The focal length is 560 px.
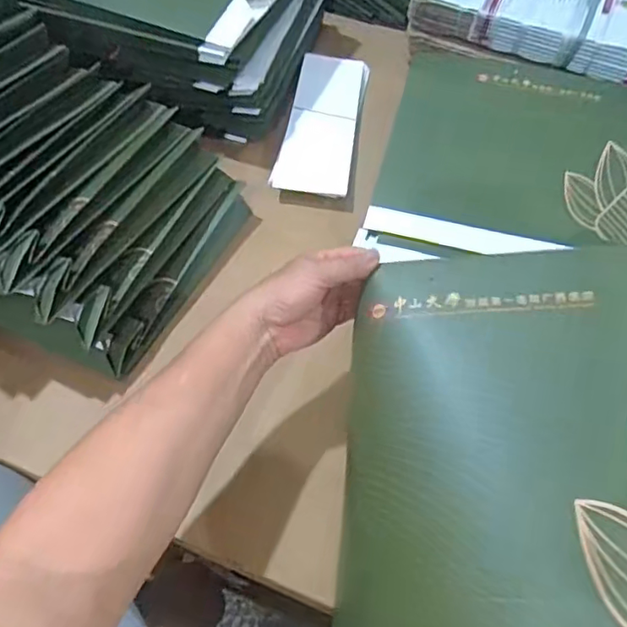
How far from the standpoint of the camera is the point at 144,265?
1.748ft

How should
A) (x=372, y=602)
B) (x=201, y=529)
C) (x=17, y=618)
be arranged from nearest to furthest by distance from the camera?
(x=17, y=618)
(x=372, y=602)
(x=201, y=529)

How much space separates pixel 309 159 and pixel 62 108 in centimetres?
29.3

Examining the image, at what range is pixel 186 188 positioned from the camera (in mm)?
573

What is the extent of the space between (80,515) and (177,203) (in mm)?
338

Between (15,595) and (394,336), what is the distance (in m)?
0.281

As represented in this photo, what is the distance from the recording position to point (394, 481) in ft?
1.323

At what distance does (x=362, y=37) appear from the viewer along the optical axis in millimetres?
904

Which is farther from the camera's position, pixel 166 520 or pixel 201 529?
pixel 201 529

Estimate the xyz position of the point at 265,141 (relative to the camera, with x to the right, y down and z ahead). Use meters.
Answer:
(-0.064, -0.232, 0.749)

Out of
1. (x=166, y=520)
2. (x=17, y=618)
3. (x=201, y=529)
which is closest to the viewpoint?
(x=17, y=618)

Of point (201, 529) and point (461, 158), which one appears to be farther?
point (461, 158)

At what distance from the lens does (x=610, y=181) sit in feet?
2.103

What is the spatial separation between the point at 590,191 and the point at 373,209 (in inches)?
9.78

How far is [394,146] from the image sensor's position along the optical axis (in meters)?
0.693

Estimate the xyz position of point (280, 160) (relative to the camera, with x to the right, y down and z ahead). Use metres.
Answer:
(-0.042, -0.192, 0.700)

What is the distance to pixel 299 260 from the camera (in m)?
0.437

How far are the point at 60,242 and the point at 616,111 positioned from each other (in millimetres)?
658

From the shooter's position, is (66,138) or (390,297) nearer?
(390,297)

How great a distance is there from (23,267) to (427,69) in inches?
22.41

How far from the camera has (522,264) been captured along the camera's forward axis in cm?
40.1

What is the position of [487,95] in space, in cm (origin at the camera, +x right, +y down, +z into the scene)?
(22.3, -28.0, 71.3)

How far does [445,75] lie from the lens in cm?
73.7
